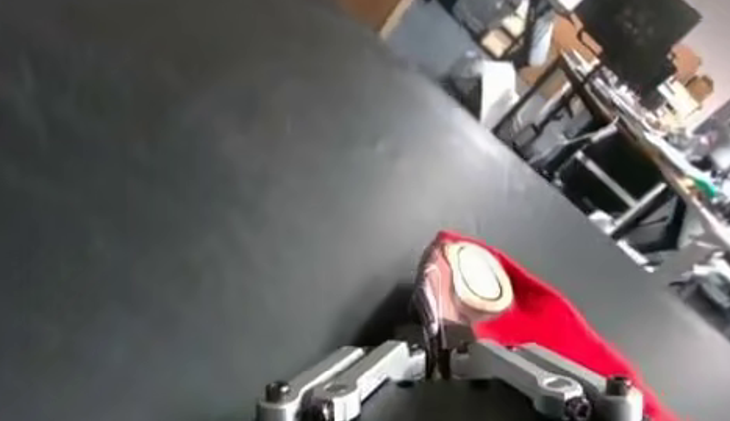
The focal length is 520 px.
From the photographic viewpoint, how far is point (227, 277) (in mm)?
208

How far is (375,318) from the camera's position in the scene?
247 millimetres

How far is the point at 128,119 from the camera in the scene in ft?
0.771

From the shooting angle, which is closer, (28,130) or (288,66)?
(28,130)

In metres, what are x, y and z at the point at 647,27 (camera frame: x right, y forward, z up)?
(1.117, 1.917, 0.721)

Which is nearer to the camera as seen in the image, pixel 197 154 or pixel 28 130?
pixel 28 130

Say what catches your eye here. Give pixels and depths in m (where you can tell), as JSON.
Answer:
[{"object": "red T-shirt", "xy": [601, 359]}, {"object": "black bench", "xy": [146, 187], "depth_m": 0.214}]

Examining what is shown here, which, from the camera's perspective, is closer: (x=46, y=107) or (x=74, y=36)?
(x=46, y=107)

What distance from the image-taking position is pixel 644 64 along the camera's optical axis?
192.8 cm

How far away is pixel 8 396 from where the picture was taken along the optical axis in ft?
0.450

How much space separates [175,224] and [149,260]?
0.075 ft

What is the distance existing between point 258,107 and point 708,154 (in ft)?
9.739

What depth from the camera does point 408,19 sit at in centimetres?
450.4

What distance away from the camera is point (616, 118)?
6.795 ft

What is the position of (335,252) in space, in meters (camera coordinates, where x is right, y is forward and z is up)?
(-0.014, 0.261, -0.021)

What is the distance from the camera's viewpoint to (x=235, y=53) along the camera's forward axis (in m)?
0.337

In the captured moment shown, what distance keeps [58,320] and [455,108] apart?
46.1 centimetres

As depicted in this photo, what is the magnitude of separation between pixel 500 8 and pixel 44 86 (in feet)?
20.517
